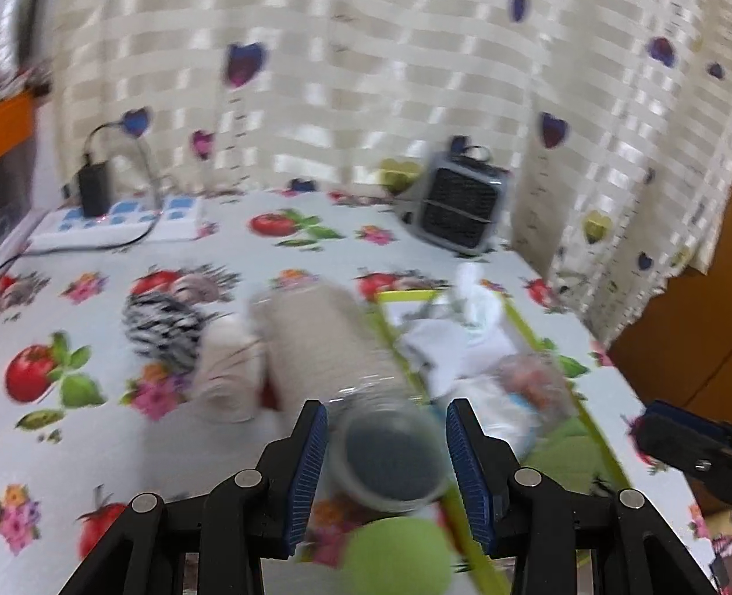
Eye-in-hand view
**How far are the cream roll near (228, 376) and the black-and-white striped sock near (164, 330) from each other? Reply in plain English.**
Taking depth into account, the cream roll near (228, 376) and the black-and-white striped sock near (164, 330) are 76 millimeters apart.

**Work out how far the cream roll near (228, 376) is from the camera's viewpoint. Reply in plain English.**
By my estimate, the cream roll near (228, 376) is 221 millimeters from the camera.

**Are the camera and pixel (111, 110) separated by more than 760 millimeters? Write 1 for yes and 0 for no.**
0

**Report the point-to-point distance between pixel (549, 556) and pixel (89, 343). Reply in plain English.**
The distance from pixel (549, 556) to pixel (89, 343) is 354 millimeters.

**please estimate depth for the black-and-white striped sock near (164, 330)
Reply in plain English.**
The black-and-white striped sock near (164, 330) sits 247 millimeters from the camera.

**From where this photo was taken, how far away is pixel (109, 219)? Reply in plain English.**
Pixel (109, 219) is at a depth of 365 millimeters.

**what is distance of pixel (89, 343) to the camera
Reply in plain English.**
The distance between the camera and pixel (89, 343) comes out to 255 millimeters.

**What is the depth value of pixel (549, 556)? Reply in plain English.**
From where the picture was taken, pixel (549, 556) is about 47 millimeters away.

